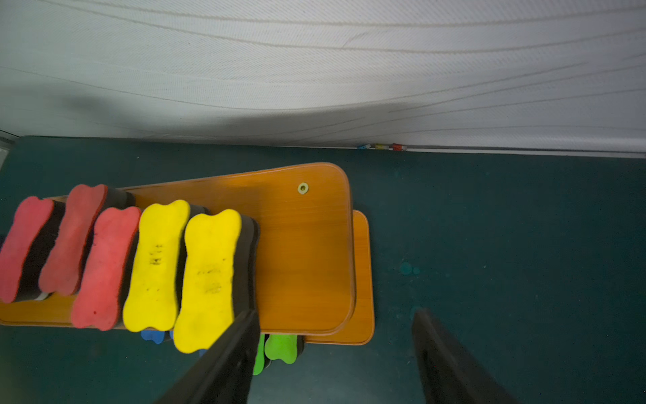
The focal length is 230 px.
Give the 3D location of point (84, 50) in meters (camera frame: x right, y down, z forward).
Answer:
(-0.266, -0.151, 0.248)

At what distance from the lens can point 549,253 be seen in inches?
9.16

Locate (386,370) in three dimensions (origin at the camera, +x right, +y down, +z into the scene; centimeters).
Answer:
(6.2, 16.6, 23.4)

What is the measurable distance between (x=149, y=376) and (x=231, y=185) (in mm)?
297

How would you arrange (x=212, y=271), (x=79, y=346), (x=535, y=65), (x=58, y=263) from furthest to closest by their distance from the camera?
1. (x=79, y=346)
2. (x=535, y=65)
3. (x=58, y=263)
4. (x=212, y=271)

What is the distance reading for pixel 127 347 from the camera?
308 millimetres

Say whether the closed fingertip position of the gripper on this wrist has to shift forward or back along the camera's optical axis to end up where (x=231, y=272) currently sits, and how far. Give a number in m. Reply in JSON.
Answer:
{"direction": "forward", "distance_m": 0.030}

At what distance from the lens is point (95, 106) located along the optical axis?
1.139ft

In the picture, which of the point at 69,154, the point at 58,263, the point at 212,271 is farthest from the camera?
the point at 69,154

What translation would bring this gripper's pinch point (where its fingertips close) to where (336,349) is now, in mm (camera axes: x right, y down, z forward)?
(7, 105, 156)

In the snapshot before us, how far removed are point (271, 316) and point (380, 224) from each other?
17.9 cm

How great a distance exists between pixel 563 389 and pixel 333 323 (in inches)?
9.46

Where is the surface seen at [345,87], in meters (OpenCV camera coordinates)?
(0.020, -0.113, 0.246)

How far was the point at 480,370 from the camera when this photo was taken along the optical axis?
6.4cm

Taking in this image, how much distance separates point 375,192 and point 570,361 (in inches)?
9.10

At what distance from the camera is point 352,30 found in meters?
0.190

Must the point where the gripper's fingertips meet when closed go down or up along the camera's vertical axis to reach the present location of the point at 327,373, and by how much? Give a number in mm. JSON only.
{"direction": "down", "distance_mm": 126}

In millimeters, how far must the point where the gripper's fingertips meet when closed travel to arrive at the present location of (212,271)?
77

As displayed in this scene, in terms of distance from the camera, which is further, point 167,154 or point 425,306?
point 167,154

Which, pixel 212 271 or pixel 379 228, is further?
pixel 379 228

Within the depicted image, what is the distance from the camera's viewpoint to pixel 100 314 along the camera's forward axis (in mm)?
137

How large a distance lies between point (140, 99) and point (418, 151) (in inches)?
15.28

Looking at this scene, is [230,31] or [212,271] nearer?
[212,271]

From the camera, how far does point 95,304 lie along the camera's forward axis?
0.139 m

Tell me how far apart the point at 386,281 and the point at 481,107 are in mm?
201

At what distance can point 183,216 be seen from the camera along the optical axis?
5.66 inches

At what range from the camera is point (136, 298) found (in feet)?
0.441
